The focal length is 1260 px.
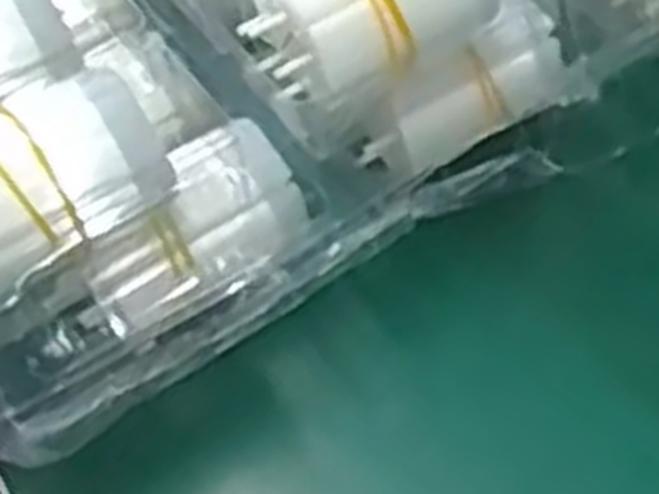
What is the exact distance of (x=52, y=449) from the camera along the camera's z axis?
30.4cm

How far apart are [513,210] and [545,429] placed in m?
0.066

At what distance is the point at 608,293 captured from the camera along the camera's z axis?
0.326 metres

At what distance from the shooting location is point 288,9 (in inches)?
11.84

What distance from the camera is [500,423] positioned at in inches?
12.06

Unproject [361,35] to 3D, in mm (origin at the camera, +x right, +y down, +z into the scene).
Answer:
(8, -51, 302)

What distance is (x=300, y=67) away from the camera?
30.8 centimetres

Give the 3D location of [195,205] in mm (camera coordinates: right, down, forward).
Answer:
(-32, -10, 310)

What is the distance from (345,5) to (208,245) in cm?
6.9

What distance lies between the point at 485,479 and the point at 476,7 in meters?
0.116

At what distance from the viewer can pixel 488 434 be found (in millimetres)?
305

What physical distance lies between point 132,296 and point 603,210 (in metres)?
0.128

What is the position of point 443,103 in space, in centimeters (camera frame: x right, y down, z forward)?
(3.1, -3.9, 33.8)

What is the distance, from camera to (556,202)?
1.128 feet

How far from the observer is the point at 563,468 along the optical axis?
0.297 m

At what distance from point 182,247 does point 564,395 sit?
0.101 m

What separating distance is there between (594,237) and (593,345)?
1.36 inches

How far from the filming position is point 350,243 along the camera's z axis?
329 mm
